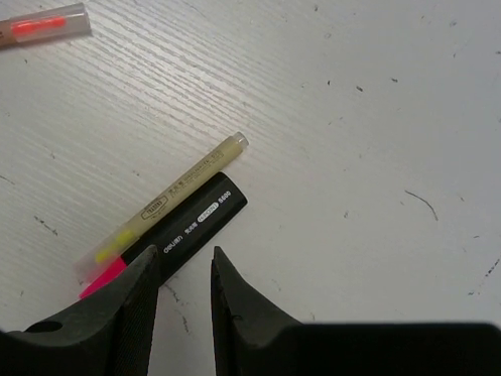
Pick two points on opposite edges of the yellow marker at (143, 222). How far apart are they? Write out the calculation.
Real span ≈ 12.3 cm
Edges: (77, 277), (245, 138)
Apparent span = √((245 - 77)² + (277 - 138)²) = 218 px
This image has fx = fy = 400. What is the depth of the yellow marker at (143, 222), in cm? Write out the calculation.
Distance from the camera = focal length · real span / apparent span = 400 · 12.3 / 218 = 22.6 cm
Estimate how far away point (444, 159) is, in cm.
23.8
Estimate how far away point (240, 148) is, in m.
0.219
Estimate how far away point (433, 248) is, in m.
0.243
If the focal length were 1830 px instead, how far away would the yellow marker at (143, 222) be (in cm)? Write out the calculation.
Distance from the camera = focal length · real span / apparent span = 1830 · 12.3 / 218 = 103.3 cm
